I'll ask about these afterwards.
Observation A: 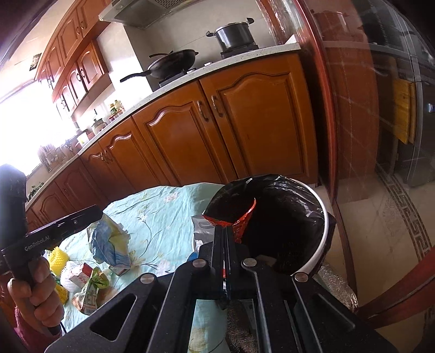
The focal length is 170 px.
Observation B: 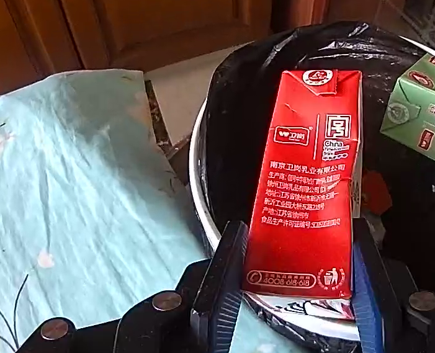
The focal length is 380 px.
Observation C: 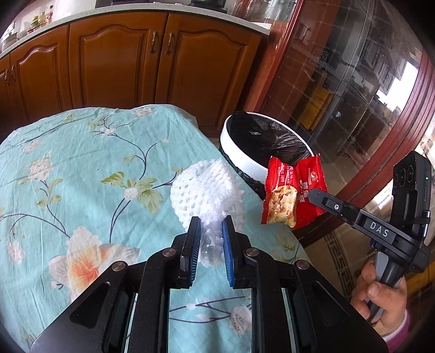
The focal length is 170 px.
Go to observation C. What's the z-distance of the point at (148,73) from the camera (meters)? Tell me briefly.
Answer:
0.618 m from the camera.
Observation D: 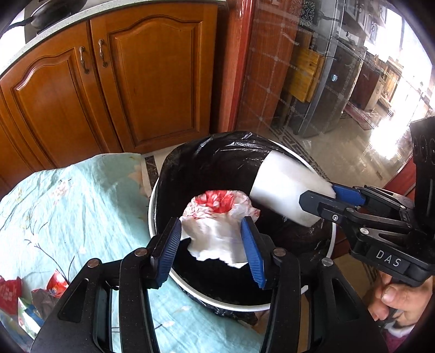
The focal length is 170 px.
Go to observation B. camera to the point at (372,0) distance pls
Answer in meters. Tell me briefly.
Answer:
Around 0.553 m.
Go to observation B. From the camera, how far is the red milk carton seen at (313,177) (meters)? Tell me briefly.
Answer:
Close to 0.113 m.
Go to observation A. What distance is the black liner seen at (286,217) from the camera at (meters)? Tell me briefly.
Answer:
0.286 m, roughly.
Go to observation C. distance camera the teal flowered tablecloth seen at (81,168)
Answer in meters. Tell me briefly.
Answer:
It's 0.194 m away.
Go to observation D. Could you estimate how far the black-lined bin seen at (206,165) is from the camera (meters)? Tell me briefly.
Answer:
Close to 0.217 m.
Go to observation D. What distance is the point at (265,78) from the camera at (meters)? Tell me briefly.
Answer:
Roughly 0.434 m.
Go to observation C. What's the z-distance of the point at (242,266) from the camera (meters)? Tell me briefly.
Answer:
About 0.071 m from the camera.
